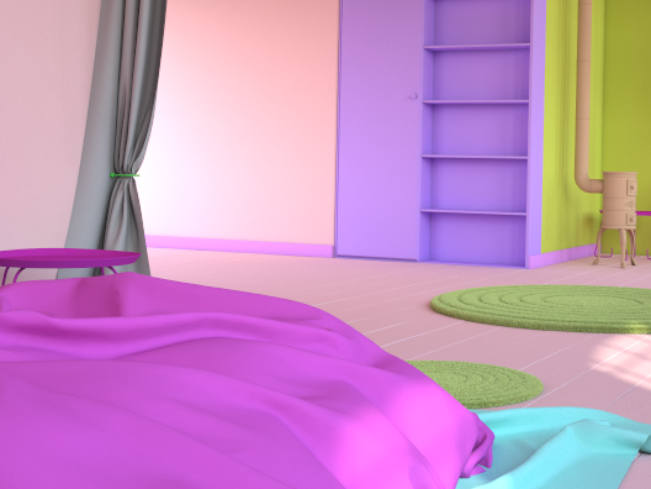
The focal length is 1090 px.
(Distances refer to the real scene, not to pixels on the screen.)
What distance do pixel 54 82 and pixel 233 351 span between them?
271cm

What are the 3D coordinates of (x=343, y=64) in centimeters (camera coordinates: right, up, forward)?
(16, 160, 972)

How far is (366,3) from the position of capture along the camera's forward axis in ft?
31.4

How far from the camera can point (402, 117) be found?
9.46 m

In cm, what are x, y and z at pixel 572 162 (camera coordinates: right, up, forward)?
(229, 76, 995)

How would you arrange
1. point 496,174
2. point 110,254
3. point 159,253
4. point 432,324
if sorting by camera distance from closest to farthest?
point 110,254 < point 432,324 < point 496,174 < point 159,253

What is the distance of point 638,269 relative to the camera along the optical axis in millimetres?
9074

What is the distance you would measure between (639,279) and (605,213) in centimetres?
121

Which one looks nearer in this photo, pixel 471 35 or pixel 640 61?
pixel 471 35

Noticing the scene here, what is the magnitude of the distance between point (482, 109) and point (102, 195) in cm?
492

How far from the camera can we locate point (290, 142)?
10061 mm

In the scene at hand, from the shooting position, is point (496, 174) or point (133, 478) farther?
point (496, 174)

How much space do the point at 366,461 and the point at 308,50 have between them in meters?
7.85

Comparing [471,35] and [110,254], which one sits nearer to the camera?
[110,254]

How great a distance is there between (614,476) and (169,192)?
27.1 ft

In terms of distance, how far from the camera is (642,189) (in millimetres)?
10623

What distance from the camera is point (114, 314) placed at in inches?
121

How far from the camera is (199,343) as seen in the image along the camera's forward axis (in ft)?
8.55

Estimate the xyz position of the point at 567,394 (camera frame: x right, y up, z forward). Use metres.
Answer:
(0.89, -0.55, 3.98)

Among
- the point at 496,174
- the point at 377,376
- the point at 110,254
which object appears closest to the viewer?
the point at 377,376

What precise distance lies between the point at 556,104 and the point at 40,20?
567 centimetres

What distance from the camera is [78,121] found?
5073mm

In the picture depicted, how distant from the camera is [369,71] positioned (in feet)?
31.5
